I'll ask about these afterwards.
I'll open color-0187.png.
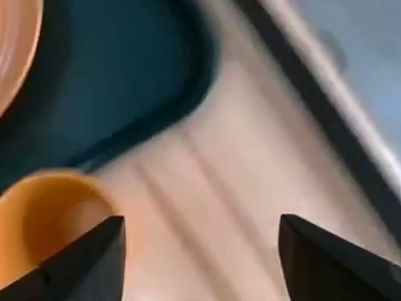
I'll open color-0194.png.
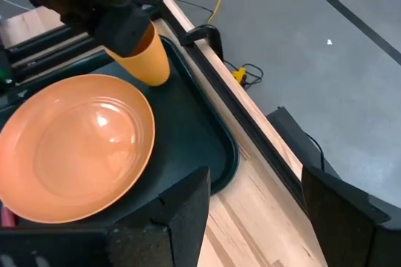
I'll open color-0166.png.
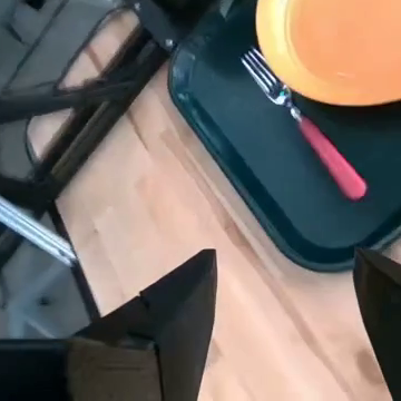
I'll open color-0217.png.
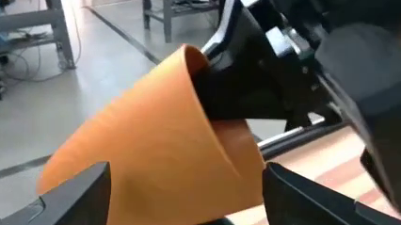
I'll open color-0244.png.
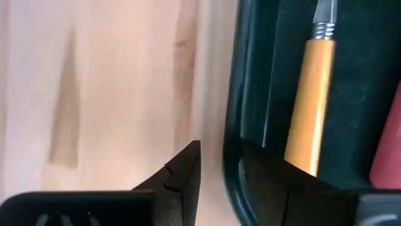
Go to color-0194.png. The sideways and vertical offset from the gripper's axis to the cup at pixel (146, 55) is 14.4 cm to the left and 4.1 cm up.
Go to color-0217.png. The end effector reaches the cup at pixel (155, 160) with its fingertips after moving 1.5 cm to the left, 0.0 cm up and 1.3 cm forward.
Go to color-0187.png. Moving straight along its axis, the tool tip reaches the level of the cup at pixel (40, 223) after 17.2 cm.
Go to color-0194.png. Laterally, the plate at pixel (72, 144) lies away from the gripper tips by 28.3 cm to the left.
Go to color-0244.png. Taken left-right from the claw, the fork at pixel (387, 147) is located 8.0 cm to the right.
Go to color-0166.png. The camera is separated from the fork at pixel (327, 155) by 34.1 cm.
